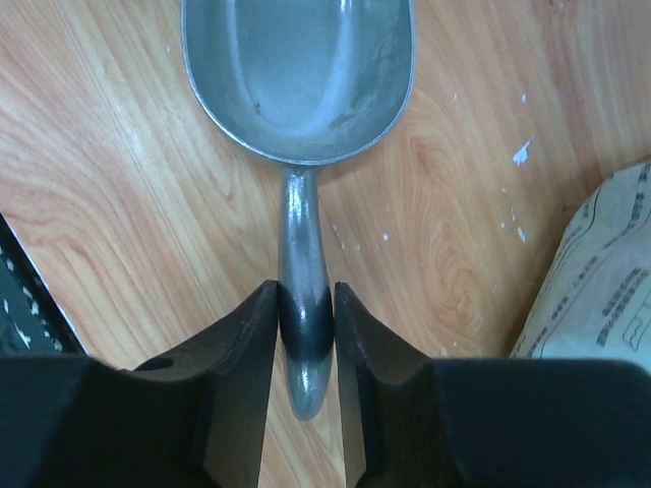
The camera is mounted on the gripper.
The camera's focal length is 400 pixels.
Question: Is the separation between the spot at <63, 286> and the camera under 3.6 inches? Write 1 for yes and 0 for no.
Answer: 0

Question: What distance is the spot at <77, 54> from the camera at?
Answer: Roughly 5.9 inches

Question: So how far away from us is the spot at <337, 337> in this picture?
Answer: Roughly 5.5 inches

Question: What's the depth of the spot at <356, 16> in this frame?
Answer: Roughly 6.4 inches

